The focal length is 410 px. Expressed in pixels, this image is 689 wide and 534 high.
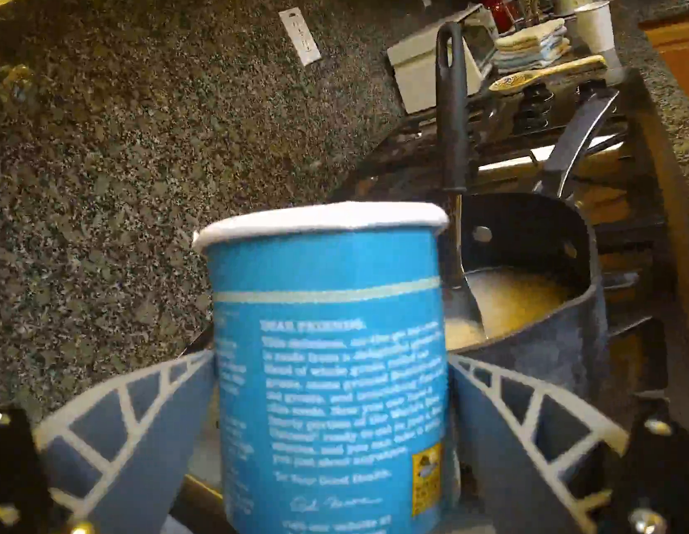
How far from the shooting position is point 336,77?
85.9 cm

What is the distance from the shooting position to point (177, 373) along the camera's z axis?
0.315 ft

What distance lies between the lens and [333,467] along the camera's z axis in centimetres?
8.6

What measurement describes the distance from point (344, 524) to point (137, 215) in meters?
0.501

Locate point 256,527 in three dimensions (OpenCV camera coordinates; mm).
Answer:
(-21, 62, 91)

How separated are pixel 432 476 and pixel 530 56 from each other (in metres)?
1.100

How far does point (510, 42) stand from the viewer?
3.141 feet

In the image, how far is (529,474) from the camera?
71mm

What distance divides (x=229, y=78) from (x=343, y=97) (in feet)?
1.050

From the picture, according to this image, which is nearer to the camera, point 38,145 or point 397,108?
point 38,145

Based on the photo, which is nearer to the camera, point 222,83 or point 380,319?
point 380,319

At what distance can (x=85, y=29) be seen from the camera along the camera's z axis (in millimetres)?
438

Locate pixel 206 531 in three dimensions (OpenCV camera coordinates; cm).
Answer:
(-9.5, 18.5, 26.1)

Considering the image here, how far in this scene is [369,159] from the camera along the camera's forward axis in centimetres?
81.6

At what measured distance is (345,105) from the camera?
0.878 metres

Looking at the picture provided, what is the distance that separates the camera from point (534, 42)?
0.910m

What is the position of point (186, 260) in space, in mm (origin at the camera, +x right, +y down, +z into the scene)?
(-219, -8, 548)

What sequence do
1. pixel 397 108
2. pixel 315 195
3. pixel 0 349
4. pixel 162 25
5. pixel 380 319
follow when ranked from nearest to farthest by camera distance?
pixel 380 319, pixel 0 349, pixel 162 25, pixel 315 195, pixel 397 108

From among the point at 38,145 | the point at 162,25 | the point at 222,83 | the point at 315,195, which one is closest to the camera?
the point at 38,145

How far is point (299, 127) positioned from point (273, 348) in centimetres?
72.5

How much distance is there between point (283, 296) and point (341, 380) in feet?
0.073

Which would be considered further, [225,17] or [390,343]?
[225,17]

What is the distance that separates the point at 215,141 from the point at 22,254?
315 mm
